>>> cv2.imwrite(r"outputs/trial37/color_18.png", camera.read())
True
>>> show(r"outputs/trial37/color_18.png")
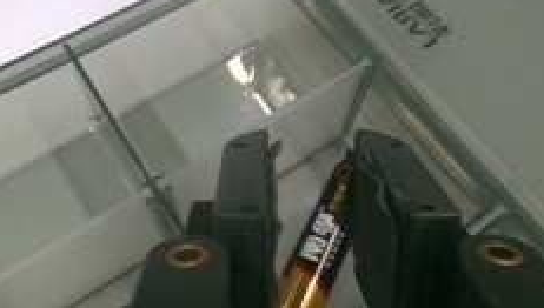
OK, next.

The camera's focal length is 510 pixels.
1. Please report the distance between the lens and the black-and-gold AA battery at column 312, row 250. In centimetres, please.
11.5
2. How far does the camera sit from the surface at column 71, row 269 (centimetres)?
12.2
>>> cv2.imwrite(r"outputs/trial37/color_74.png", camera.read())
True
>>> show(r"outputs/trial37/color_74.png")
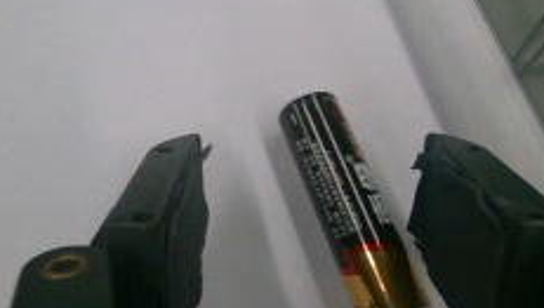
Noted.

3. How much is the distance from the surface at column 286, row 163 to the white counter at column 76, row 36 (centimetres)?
6.5
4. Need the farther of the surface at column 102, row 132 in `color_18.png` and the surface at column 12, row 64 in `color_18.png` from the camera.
surface at column 102, row 132 in `color_18.png`
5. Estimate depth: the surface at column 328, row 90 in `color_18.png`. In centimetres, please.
12.8
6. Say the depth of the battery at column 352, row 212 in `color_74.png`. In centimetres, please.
10.1
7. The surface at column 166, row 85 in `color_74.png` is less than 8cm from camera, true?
No.
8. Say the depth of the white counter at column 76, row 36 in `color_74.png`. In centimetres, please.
13.3
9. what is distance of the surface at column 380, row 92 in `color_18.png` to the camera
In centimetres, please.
13.5
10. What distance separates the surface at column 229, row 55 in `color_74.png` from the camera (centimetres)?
13.1
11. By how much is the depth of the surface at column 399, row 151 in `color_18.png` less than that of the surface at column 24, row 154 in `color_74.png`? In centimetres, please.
2.8
